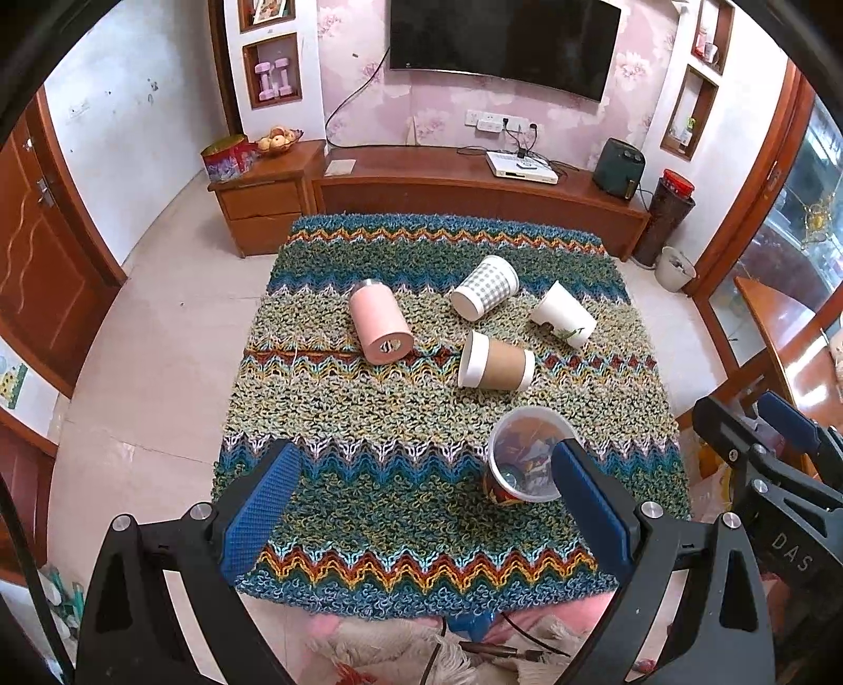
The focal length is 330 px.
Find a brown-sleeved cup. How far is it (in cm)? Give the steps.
Position in the image: (496, 362)
Edges: (492, 390), (501, 341)
Size in the image = sqrt((501 - 492)^2 + (390 - 341)^2) = 50 px
True size ≈ 6.0 cm
Depth = focal length * true size / size in the image = 330 * 6.0 / 50 = 39.6 cm
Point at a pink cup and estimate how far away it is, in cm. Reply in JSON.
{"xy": [381, 330], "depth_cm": 38.4}
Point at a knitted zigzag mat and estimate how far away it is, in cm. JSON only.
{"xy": [369, 422], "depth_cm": 38.7}
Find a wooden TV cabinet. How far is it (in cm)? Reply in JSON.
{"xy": [474, 190], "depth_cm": 132.3}
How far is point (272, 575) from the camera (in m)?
0.276
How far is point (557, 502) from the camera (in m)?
0.338
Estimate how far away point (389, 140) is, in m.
1.466
